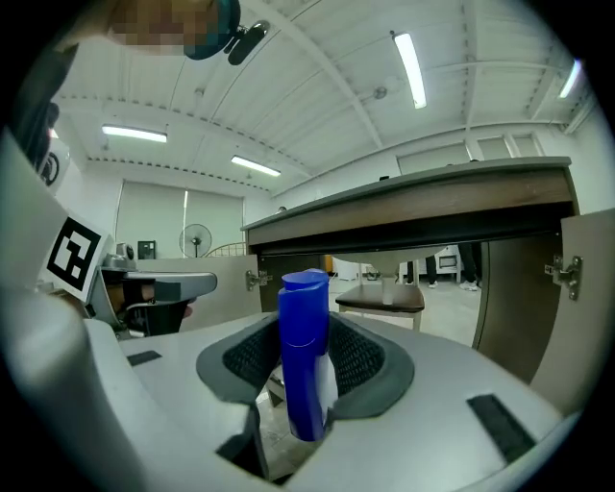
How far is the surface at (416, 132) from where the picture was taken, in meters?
1.947

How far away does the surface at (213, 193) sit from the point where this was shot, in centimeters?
351.0

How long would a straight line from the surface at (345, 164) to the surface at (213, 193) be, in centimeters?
356.7

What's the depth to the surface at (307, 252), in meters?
0.314

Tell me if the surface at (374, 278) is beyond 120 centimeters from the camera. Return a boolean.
true

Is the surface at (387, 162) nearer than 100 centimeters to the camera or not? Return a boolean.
false

